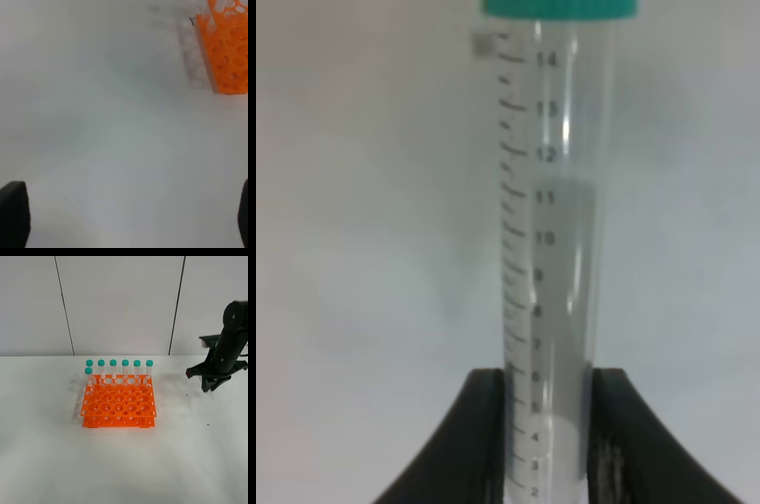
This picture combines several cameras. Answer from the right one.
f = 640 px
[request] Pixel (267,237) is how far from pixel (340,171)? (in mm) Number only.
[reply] 31
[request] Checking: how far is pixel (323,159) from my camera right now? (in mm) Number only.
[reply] 180
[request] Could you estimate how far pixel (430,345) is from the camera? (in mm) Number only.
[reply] 204
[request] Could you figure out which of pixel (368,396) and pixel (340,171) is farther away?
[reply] pixel (368,396)
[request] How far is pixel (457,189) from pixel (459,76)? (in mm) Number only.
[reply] 31
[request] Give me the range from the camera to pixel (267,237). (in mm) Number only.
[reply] 190
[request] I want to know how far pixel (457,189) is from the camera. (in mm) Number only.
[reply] 184
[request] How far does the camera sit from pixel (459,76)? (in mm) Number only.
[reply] 170
